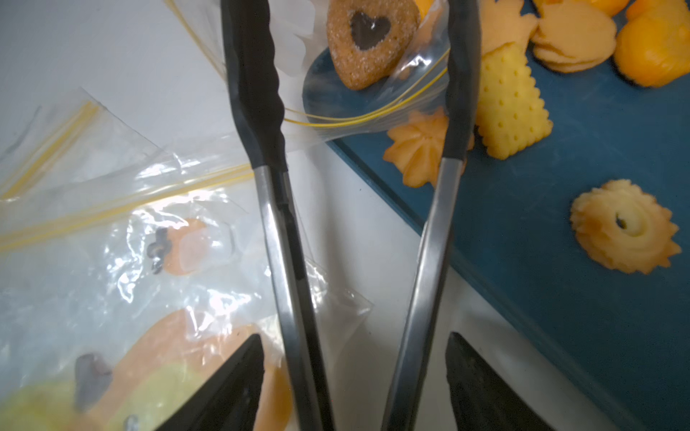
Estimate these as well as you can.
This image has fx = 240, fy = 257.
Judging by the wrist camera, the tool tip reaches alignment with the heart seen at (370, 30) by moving up.
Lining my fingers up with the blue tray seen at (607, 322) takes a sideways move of 11.5cm to the right.
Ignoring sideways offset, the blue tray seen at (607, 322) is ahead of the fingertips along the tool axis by 1.5cm.
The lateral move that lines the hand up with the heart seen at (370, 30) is 0.9cm to the right.
